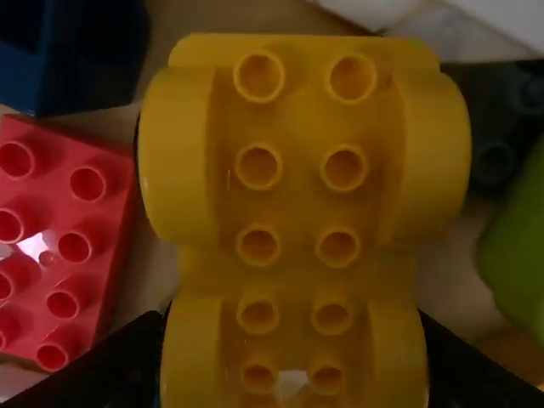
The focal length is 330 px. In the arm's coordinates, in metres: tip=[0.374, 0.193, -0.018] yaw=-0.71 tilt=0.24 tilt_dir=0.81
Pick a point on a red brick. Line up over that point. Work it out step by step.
Red brick: pixel (64, 246)
Going straight down, the gripper lands at: (281, 327)
Gap right in the picture ≈ -0.053 m
Gap up in the picture ≈ 0.028 m
Picture right, in the arm's axes = (cos(yaw), sin(yaw)) = (cos(-0.71), sin(-0.71)) = (0.758, -0.652)
Picture up, in the arm's axes = (-sin(yaw), cos(yaw)) = (0.652, 0.758)
Move = gap right × picture right + gap up × picture up = -0.053 × (0.758, -0.652) + 0.028 × (0.652, 0.758) = (-0.022, 0.056) m
New position = tip + move = (0.374, 0.193) + (-0.022, 0.056) = (0.352, 0.249) m
Length of the move = √((-0.022)² + 0.056²) = 0.060 m
Lined up before the move (within 0.02 m)? 0.060 ≥ 0.02, so no
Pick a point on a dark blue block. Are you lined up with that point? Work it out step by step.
Dark blue block: pixel (72, 59)
Going straight down, the gripper lands at: (281, 327)
Gap right in the picture ≈ -0.037 m
Gap up in the picture ≈ 0.067 m
Picture right, in the arm's axes = (cos(yaw), sin(yaw)) = (cos(-0.71), sin(-0.71)) = (0.758, -0.652)
Picture up, in the arm's axes = (-sin(yaw), cos(yaw)) = (0.652, 0.758)
Move = gap right × picture right + gap up × picture up = -0.037 × (0.758, -0.652) + 0.067 × (0.652, 0.758) = (0.016, 0.075) m
New position = tip + move = (0.374, 0.193) + (0.016, 0.075) = (0.390, 0.268) m
Length of the move = √(0.016² + 0.075²) = 0.077 m
Lined up (within 0.02 m)? 0.077 ≥ 0.02, so no
